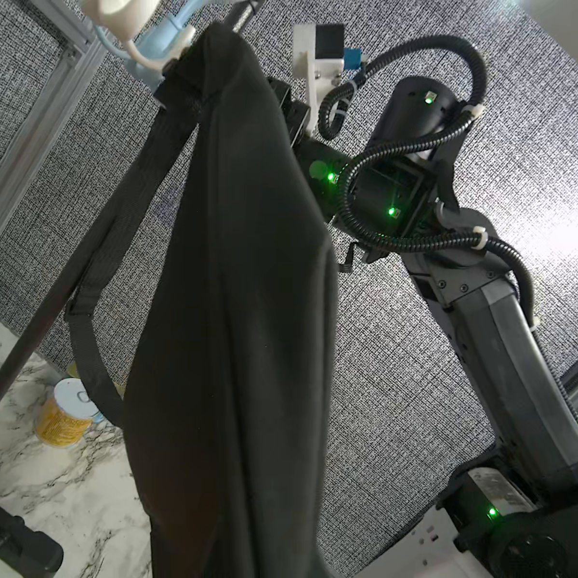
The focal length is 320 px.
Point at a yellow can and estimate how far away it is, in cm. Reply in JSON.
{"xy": [69, 412], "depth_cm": 45.6}
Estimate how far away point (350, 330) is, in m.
0.597
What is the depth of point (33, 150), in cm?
57.1
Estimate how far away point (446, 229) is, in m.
0.246
